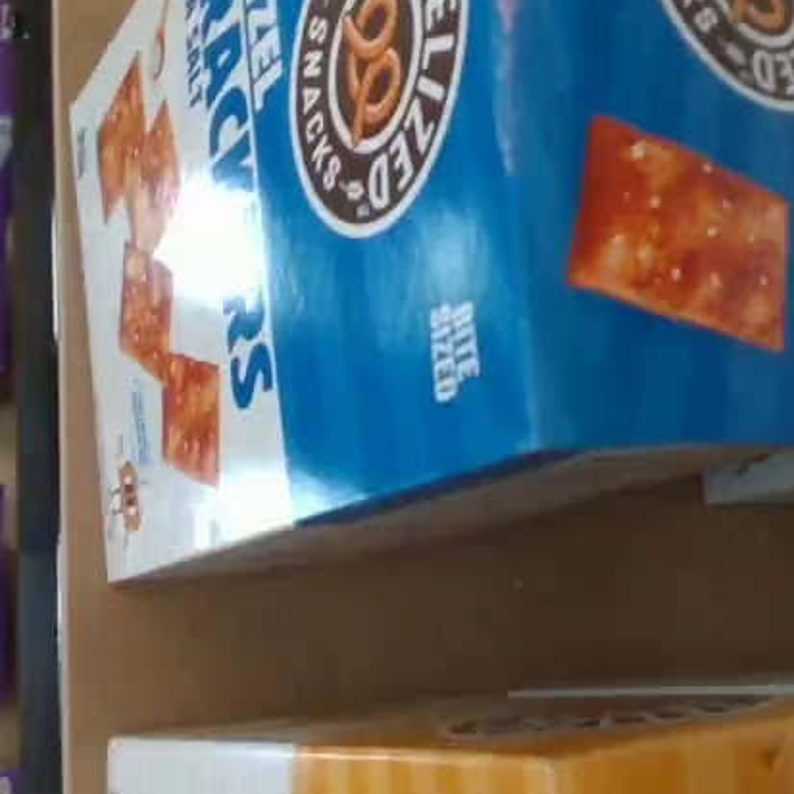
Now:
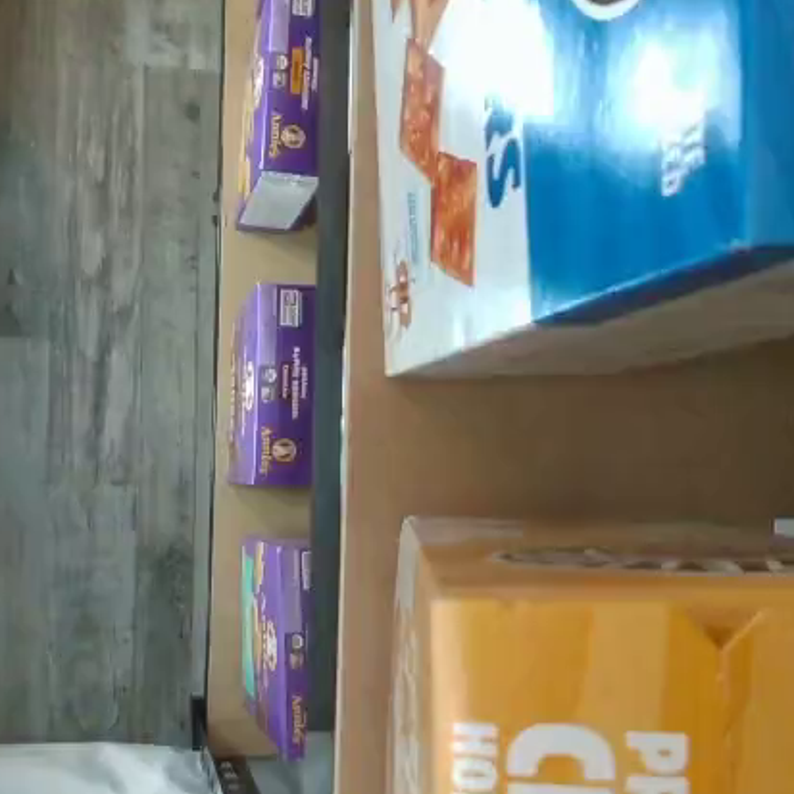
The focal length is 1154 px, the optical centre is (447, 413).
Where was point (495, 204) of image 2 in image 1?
[242, 406]
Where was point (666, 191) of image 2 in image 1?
[440, 396]
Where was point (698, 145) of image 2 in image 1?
[472, 355]
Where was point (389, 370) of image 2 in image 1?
[112, 577]
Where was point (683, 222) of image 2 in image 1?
[462, 425]
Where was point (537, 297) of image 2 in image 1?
[298, 497]
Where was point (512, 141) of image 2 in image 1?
[260, 345]
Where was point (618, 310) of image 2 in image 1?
[385, 508]
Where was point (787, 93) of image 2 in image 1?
[554, 310]
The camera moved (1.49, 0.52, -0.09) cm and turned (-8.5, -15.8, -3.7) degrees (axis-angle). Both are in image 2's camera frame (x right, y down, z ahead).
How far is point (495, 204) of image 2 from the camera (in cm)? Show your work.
Same point in image 1: (242, 406)
Lens distortion: small
Corrected for the turn = (242, 406) rotated by (8.5, 15.8, 3.7) degrees = (569, 230)
Disparity in x = 569 − 495 = 74 px
Pixels from centre = 569 − 447 = 122 px
Depth = (focal length × move right − pixels from centre × move ahead) ÷ disparity = (1154 × 1.49 − 122 × (-0.09)) ÷ 74 = (1719.46 − (-10.98)) ÷ 74 = 1730.44 ÷ 74 = 23.4 cm
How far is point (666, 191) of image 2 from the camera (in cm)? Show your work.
Same point in image 1: (440, 396)
Lens distortion: small
Corrected for the turn = (440, 396) rotated by (8.5, 15.8, 3.7) degrees = (776, 228)
Disparity in x = 776 − 666 = 110 px
Pixels from centre = 776 − 447 = 329 px
Depth = (focal length × move right − pixels from centre × move ahead) ÷ disparity = (1154 × 1.49 − 329 × (-0.09)) ÷ 110 = (1719.46 − (-29.61)) ÷ 110 = 1749.07 ÷ 110 = 15.9 cm
